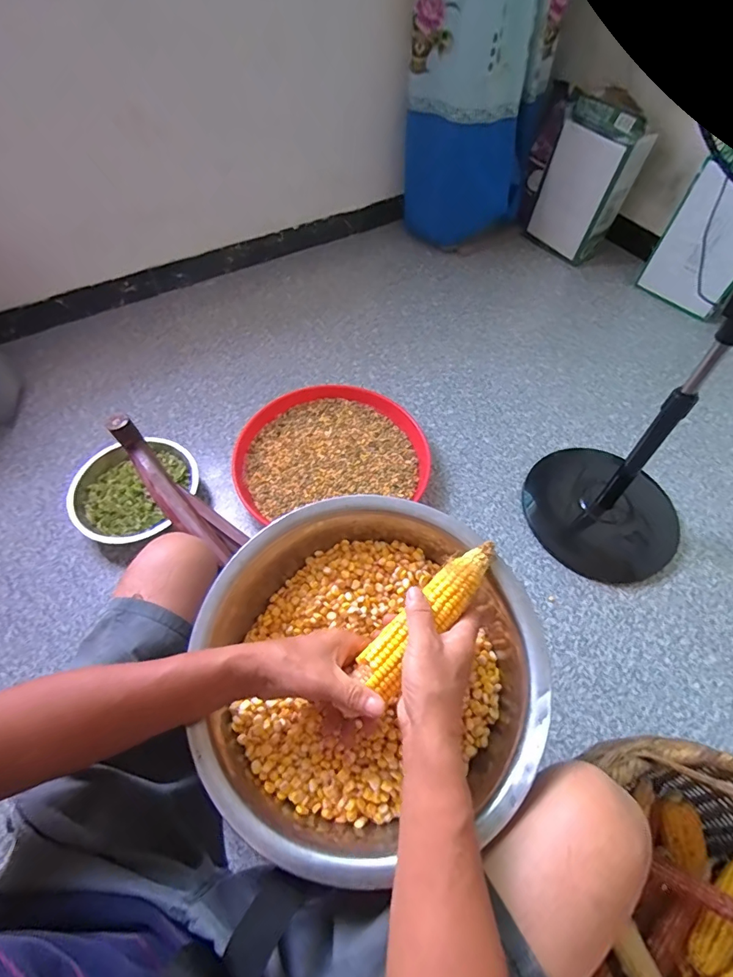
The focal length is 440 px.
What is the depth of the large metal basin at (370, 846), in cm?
45.3
